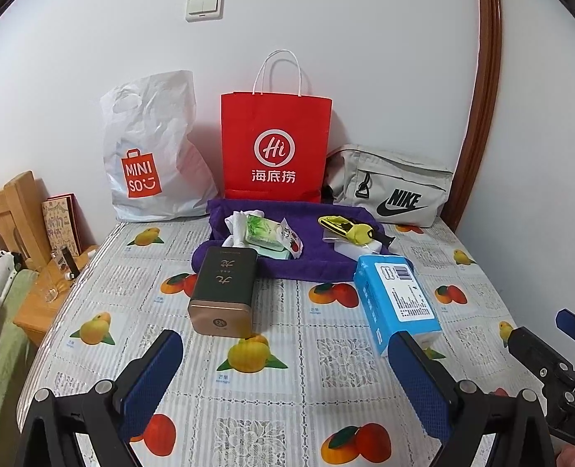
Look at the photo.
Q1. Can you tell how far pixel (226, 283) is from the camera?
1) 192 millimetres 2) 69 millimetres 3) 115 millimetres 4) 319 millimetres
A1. 4)

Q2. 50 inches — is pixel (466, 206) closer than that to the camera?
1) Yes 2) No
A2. 1)

